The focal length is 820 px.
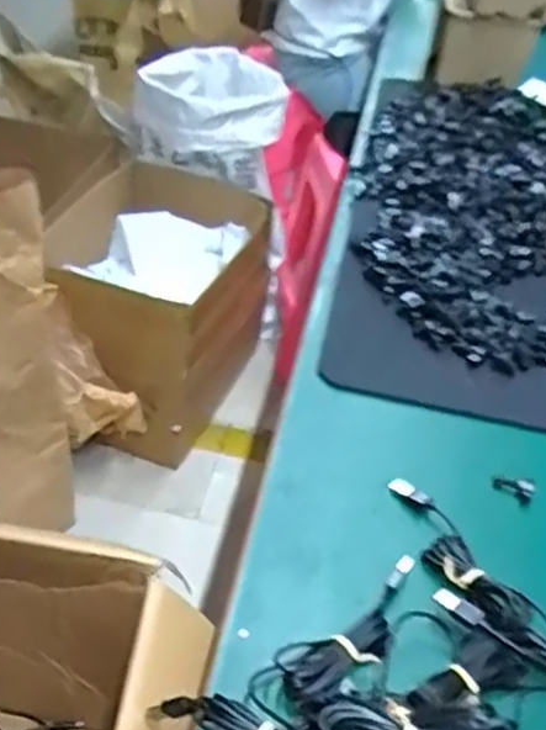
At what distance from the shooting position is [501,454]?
2.257ft

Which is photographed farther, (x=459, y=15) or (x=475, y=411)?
(x=459, y=15)

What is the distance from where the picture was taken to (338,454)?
2.181 ft

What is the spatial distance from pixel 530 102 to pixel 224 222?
0.801 metres

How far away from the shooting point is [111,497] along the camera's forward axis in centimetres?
160.0

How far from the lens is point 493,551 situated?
61.6 cm

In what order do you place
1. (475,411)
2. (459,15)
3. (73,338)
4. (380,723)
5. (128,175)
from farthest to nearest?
(128,175) → (73,338) → (459,15) → (475,411) → (380,723)

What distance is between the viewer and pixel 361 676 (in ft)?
1.646

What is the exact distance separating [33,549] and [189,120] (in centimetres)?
137.1

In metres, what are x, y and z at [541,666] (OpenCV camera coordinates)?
(0.169, 0.191, 0.517)

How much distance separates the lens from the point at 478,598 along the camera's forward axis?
0.549 meters

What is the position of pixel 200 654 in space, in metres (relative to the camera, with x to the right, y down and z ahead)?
(-0.049, 0.198, 0.540)

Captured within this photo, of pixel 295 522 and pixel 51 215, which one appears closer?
pixel 295 522

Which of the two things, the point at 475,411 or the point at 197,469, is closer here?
the point at 475,411

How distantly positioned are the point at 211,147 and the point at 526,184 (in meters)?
0.933

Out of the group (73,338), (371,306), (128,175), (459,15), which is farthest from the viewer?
(128,175)

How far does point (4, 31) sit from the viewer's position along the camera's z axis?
198.9cm

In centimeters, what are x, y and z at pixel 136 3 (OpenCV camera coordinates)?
(-41.9, -107.2, 257.2)

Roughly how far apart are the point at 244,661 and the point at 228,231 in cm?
142.8

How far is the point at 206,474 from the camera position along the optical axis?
64.61 inches

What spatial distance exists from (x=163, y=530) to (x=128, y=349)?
0.396 m

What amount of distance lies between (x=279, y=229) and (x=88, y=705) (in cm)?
136.3

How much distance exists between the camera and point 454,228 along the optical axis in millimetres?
931
